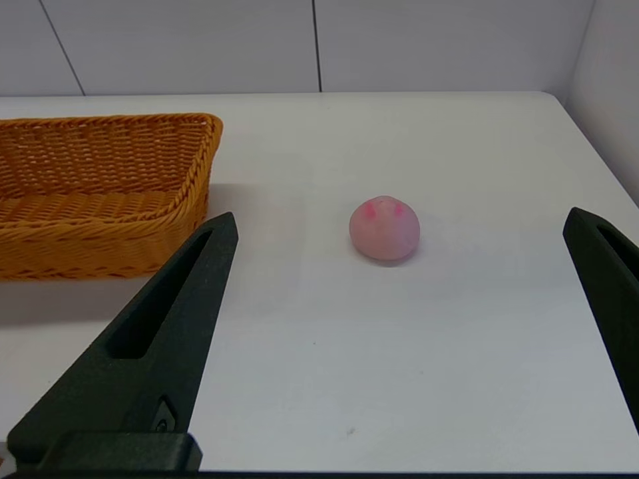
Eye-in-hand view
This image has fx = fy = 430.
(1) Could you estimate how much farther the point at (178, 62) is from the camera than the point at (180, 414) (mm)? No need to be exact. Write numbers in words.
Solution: Six hundred forty-two millimetres
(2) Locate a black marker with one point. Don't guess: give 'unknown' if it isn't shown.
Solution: unknown
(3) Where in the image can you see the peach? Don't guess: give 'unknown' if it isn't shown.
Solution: (385, 231)
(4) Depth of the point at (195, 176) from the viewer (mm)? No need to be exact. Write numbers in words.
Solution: Four hundred eleven millimetres
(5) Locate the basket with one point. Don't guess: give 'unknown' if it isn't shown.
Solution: (66, 193)
